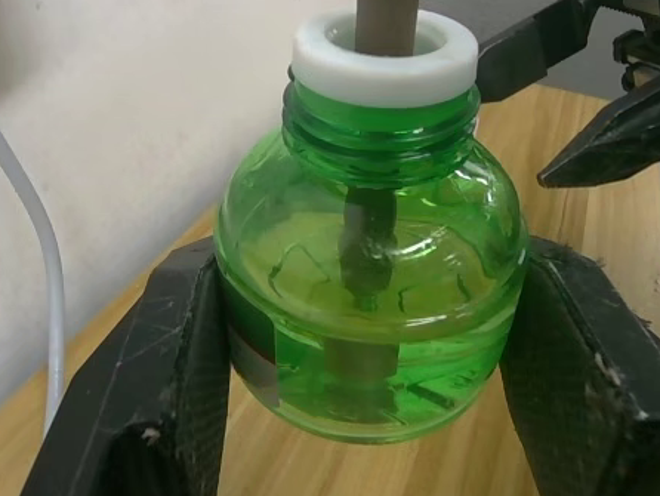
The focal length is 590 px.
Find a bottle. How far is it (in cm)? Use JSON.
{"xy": [369, 236], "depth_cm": 7.2}
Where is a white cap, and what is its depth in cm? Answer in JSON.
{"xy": [347, 76], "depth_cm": 6.4}
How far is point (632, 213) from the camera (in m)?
0.409
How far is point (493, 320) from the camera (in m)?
0.076
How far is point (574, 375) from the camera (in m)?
0.066
